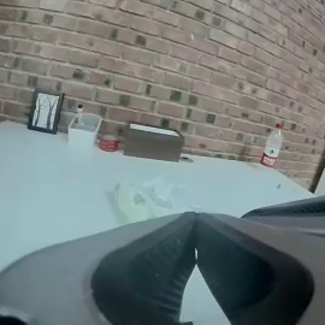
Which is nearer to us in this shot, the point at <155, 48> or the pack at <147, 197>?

pack at <147, 197>

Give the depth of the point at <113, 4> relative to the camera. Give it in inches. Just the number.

19.9

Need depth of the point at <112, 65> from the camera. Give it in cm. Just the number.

60.3

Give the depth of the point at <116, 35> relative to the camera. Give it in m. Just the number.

0.558

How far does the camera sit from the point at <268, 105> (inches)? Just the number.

30.3

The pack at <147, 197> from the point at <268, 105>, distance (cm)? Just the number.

78.5

